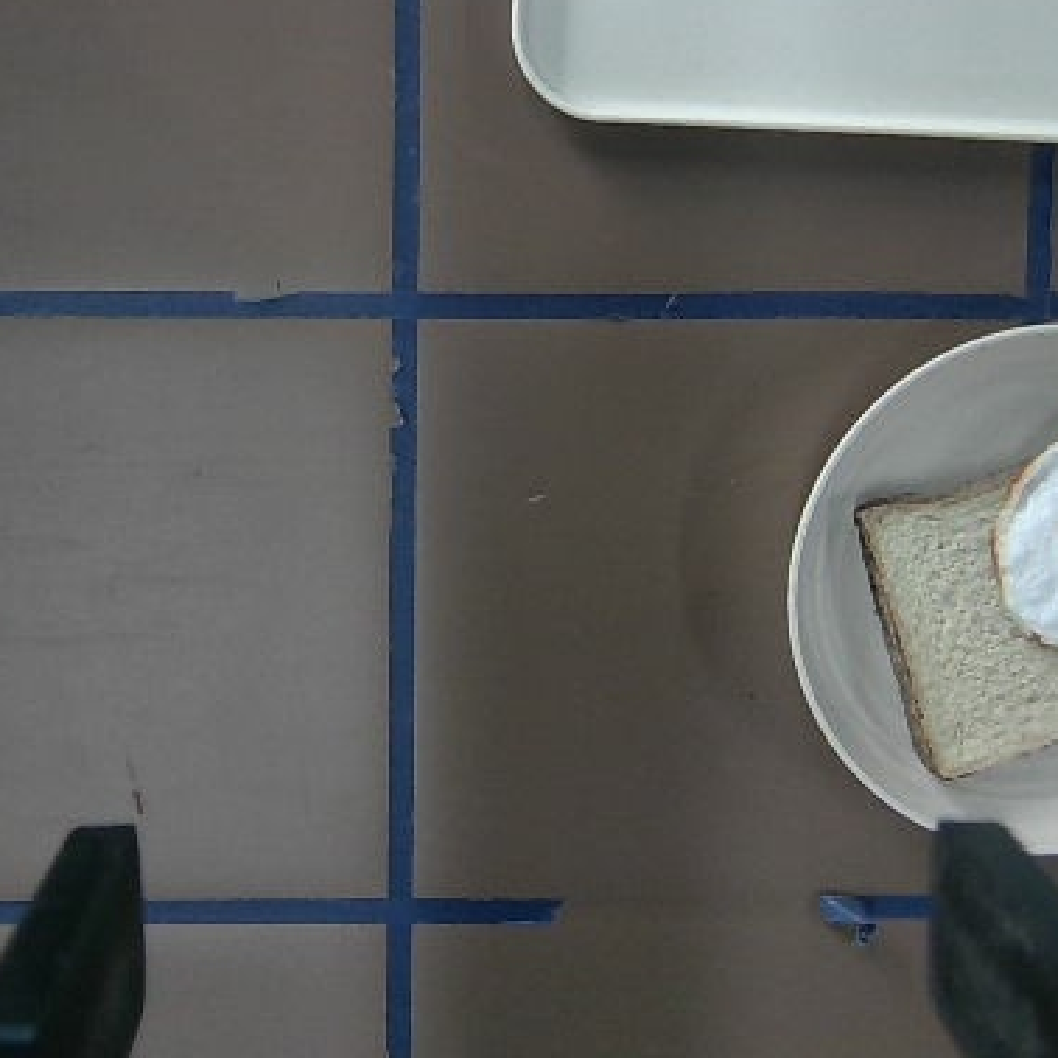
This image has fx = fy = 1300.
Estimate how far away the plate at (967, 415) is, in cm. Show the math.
Physical span ≈ 19.8 cm
Opposite edges: (1051, 326), (1051, 852)
Span in the image = 852 − 326 = 526 px
Depth = focal length × physical span ÷ span in the image = 1300 × 19.8 ÷ 526 = 48.9 cm
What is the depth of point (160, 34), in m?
0.479
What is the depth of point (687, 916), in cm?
51.3
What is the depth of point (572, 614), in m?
0.502
